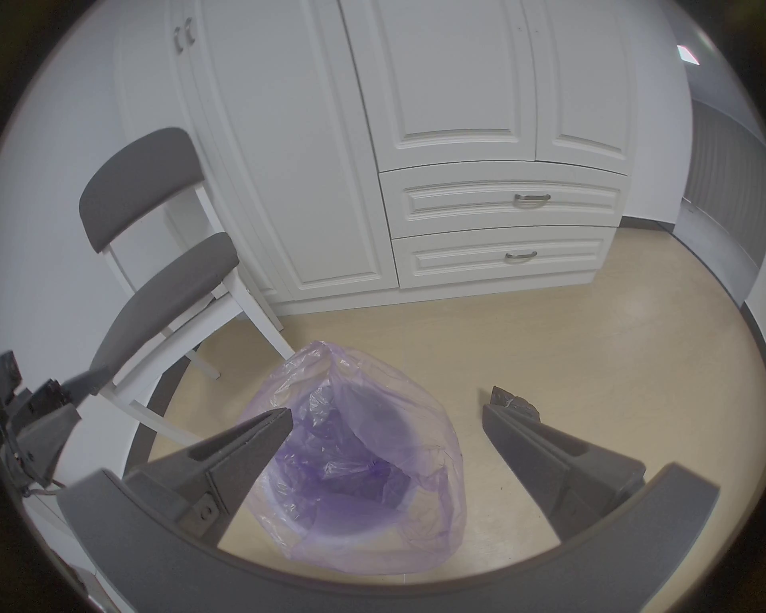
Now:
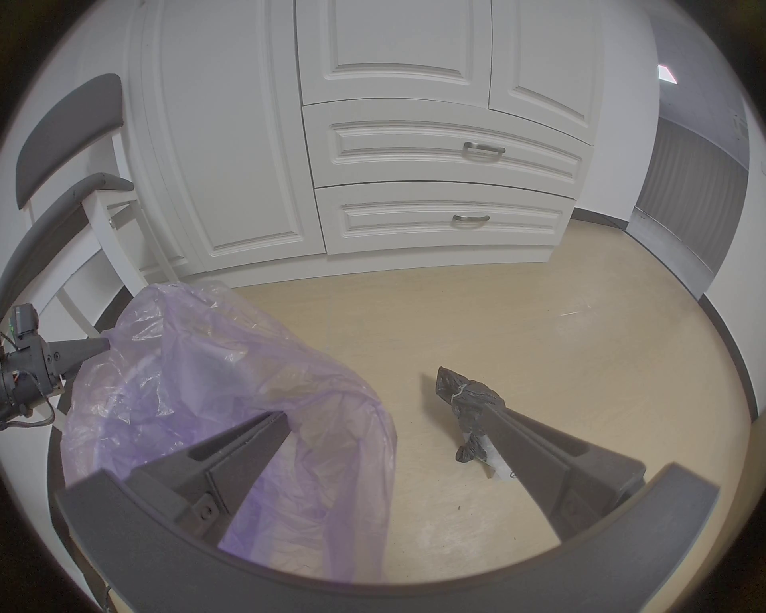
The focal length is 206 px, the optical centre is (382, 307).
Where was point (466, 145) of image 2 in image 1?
[516, 197]
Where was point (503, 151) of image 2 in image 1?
[548, 197]
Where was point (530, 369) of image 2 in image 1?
[565, 387]
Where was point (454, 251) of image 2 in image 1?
[506, 281]
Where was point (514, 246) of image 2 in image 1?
[559, 273]
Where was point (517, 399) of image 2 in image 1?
[549, 412]
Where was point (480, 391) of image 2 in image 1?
[521, 405]
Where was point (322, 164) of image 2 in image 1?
[398, 220]
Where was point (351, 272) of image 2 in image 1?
[418, 300]
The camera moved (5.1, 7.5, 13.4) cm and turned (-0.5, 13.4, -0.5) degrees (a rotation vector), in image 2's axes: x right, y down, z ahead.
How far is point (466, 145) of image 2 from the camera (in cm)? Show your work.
In image 1: (516, 197)
Lens distortion: too large to triangulate
Depth: about 37.2 cm
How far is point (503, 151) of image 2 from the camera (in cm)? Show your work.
In image 1: (548, 197)
Lens distortion: too large to triangulate
Depth: about 37.4 cm
